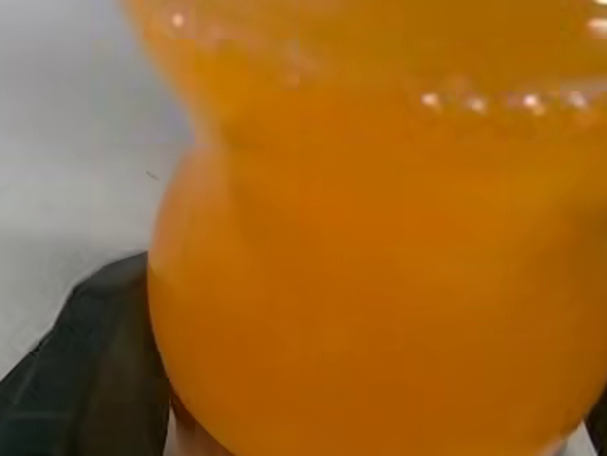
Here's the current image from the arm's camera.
Operator: Report the depth value at the point at (233,430). Give it in inches. Format: JSON
Robot: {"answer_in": 2.7}
Operator: What distance separates the point at (72,305) from the camera (inches)? Format: JSON
Robot: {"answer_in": 2.8}
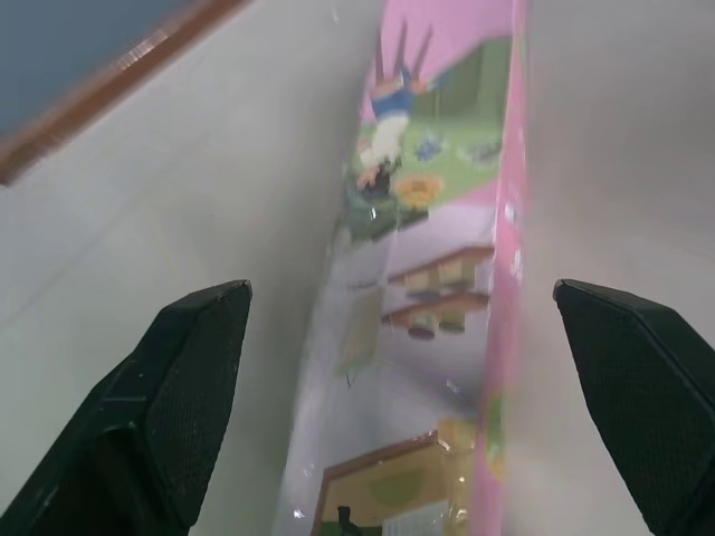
Operator: Report the depth value at the point at (497,101). Give it in inches. Format: JSON
Robot: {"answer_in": 5.5}
Operator: What distance separates the point at (163,344) from the camera (inches)? Format: JSON
Robot: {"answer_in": 2.7}
